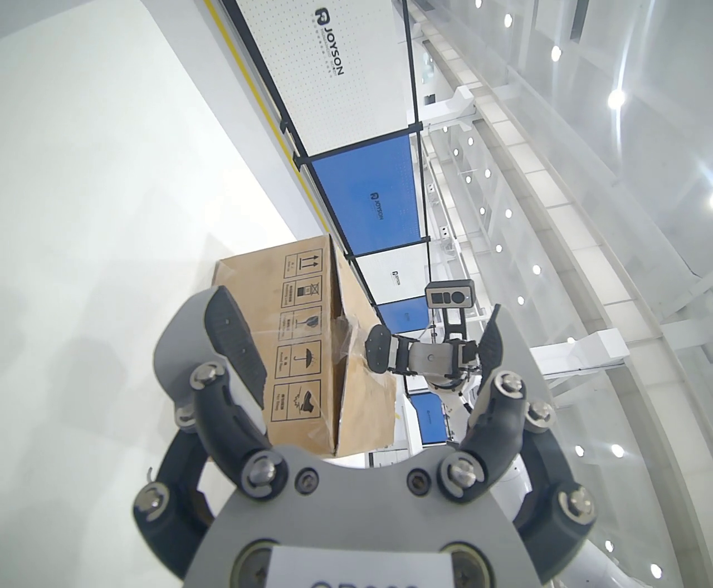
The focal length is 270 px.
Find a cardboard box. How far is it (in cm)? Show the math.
Pixel: (301, 299)
Edges: (276, 247), (350, 454)
Span in pixels = √((350 - 276)² + (454 - 247)²) = 220 px
Actual span ≈ 24.6 cm
Distance = focal length · actual span / span in pixels = 270 · 24.6 / 220 = 30.2 cm
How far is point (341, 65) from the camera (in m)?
1.844
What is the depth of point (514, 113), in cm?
576.1
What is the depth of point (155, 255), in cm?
26.7
